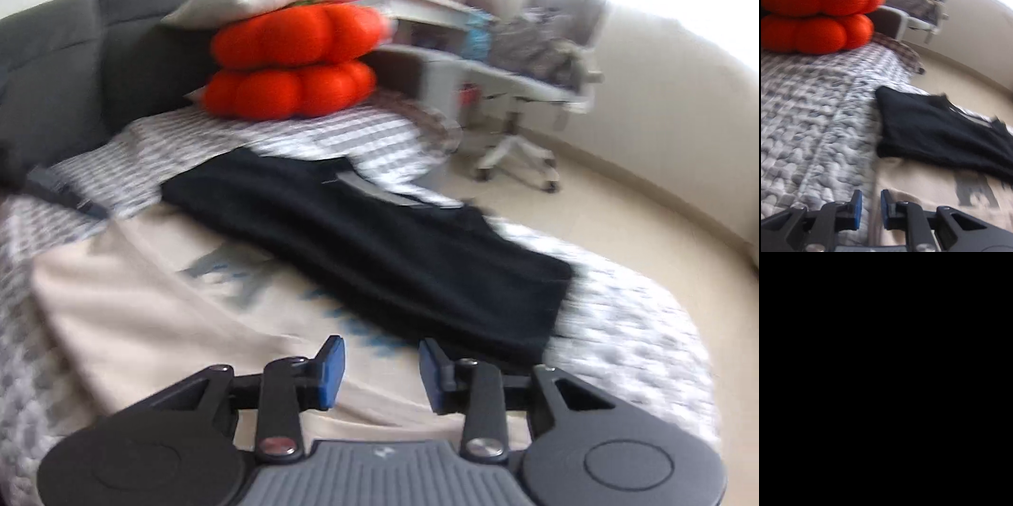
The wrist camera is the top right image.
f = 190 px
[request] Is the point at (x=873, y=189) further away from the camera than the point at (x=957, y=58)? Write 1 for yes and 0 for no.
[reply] 0
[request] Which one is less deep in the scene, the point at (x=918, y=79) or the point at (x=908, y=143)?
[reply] the point at (x=908, y=143)
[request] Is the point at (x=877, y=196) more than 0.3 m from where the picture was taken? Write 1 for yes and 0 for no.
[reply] 0
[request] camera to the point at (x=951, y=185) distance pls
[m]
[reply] 0.226 m
